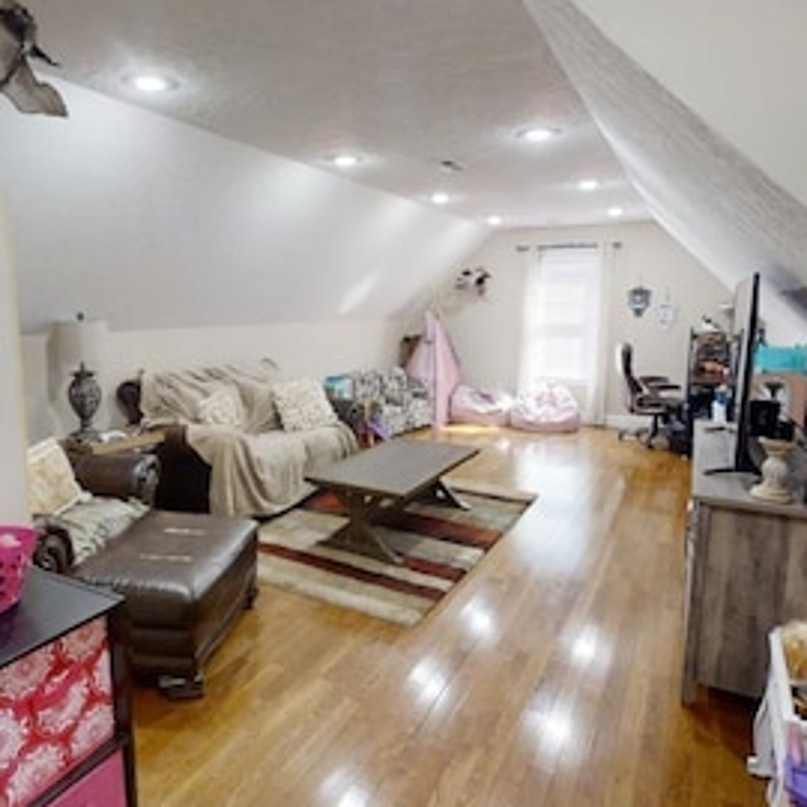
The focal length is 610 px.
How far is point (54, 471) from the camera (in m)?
2.741
